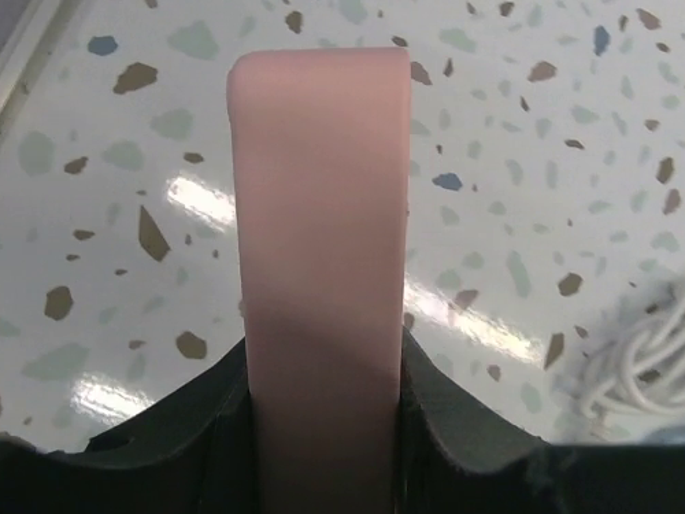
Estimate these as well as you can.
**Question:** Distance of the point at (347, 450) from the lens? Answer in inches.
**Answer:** The depth is 4.0 inches.

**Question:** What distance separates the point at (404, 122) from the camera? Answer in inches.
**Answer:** About 3.4 inches.

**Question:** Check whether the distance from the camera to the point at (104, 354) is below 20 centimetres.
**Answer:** No.

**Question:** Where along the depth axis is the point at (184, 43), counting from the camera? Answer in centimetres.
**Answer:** About 31.3 centimetres from the camera.

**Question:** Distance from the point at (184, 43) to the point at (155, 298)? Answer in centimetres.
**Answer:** That's roughly 15.0 centimetres.

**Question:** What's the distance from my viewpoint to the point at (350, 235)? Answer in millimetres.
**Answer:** The point at (350, 235) sits about 90 millimetres away.

